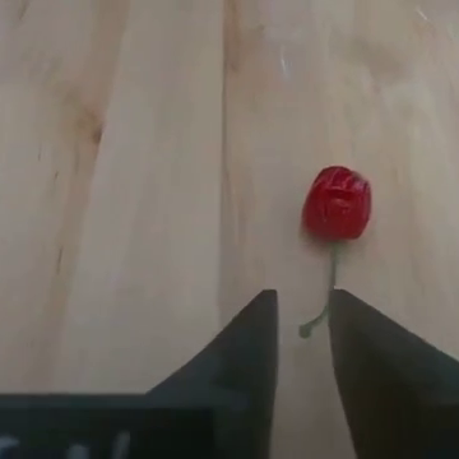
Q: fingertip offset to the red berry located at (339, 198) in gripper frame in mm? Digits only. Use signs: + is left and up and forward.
[-12, 19, 31]
